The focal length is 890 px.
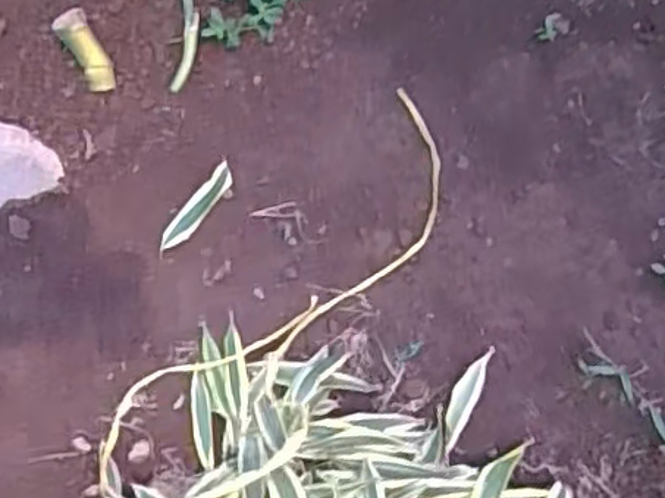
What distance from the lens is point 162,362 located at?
0.770m

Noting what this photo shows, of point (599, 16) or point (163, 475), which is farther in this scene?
point (599, 16)

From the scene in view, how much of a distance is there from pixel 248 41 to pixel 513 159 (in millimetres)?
302

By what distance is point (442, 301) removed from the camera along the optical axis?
79.0cm

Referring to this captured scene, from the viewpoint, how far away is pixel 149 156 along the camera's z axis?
0.881m

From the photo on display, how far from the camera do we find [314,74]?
0.937 meters

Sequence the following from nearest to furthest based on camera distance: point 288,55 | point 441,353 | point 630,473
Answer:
point 630,473 → point 441,353 → point 288,55

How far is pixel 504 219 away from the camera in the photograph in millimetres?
843

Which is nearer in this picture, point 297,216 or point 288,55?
point 297,216

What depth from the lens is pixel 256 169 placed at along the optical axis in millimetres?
882

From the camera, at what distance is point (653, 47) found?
37.63 inches

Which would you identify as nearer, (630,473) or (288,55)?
(630,473)

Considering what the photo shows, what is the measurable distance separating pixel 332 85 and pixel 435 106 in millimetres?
109

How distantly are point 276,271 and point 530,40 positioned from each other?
1.234 ft

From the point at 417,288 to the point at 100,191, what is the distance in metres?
0.325

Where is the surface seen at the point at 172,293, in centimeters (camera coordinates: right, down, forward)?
(-14.7, 4.0, 81.4)

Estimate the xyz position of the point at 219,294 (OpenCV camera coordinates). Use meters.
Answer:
(-0.103, 0.041, 0.810)

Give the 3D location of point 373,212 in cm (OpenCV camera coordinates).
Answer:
(3.9, -3.5, 84.2)

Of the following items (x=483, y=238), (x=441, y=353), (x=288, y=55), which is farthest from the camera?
(x=288, y=55)

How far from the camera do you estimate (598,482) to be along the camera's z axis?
67.3 cm

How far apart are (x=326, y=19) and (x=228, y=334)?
15.12 inches

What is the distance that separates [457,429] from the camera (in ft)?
2.315

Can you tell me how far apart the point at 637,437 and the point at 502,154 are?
0.313m
